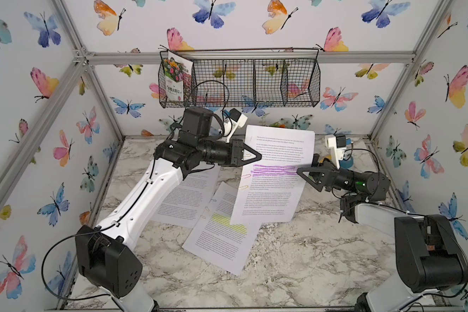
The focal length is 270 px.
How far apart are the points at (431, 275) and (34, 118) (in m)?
0.983
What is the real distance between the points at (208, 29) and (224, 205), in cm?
62.3
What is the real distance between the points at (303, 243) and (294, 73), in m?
0.608
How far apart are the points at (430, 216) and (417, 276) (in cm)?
12.2
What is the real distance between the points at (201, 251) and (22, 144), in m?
0.593
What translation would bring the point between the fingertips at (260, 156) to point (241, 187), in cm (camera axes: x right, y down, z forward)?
-5.1, 8.1, 0.7
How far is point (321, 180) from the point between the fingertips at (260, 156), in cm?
16.5
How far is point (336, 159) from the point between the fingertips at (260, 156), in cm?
19.7
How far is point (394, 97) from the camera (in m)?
1.073
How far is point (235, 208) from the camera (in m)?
0.745
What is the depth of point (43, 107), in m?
0.765
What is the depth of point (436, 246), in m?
0.517
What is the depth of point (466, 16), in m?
0.761
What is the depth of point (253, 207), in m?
0.767
